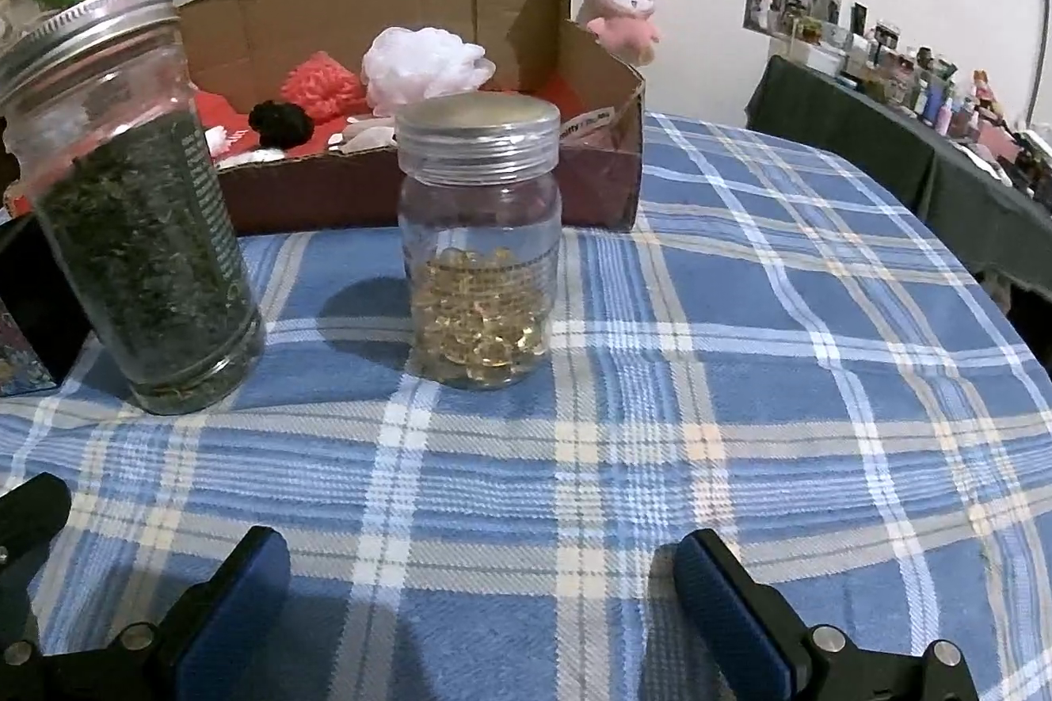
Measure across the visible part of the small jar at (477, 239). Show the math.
Actual size ≈ 4.2 cm
Edges: (402, 240), (559, 238)
Size in pixels = sqrt((559 - 402)^2 + (240 - 238)^2) = 157 px
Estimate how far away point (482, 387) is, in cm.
14.7
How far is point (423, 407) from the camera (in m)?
0.142
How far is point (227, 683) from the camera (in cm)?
7.0
